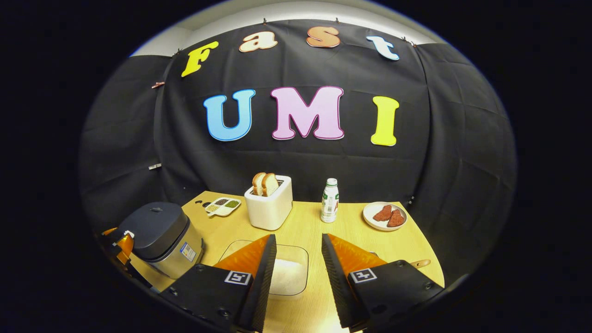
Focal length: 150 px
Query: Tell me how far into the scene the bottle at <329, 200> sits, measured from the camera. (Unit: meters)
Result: Depth: 0.532 m.
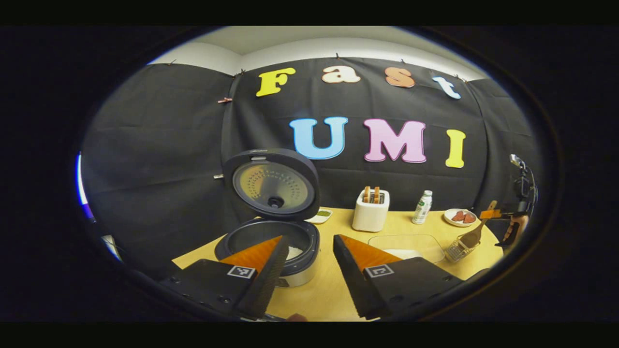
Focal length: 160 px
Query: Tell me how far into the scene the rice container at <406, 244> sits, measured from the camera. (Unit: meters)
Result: Depth: 0.417 m.
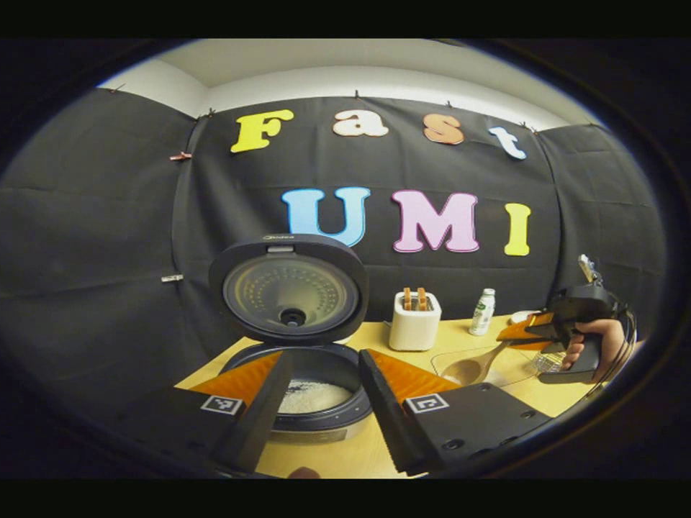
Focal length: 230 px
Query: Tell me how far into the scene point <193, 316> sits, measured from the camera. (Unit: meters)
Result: Depth: 0.863 m.
